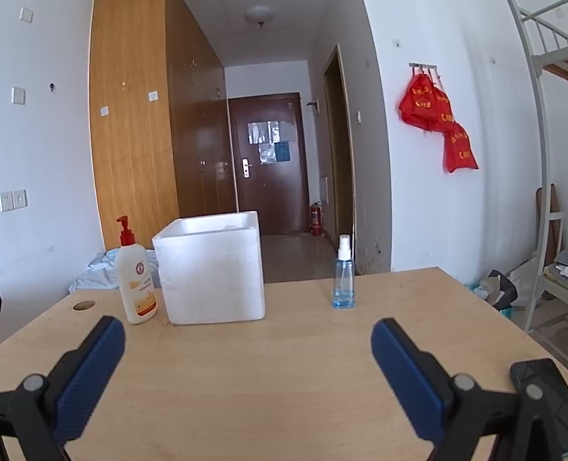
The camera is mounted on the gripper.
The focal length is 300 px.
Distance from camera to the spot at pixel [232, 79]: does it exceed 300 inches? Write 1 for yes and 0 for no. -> 0
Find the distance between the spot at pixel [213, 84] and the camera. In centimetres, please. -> 301.0 centimetres.
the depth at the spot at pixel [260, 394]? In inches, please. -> 12.2 inches.
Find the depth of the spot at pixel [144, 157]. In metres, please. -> 1.643 metres.
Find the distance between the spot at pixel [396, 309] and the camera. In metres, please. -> 0.488 metres.
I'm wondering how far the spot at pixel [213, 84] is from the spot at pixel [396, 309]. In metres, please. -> 3.244 metres.
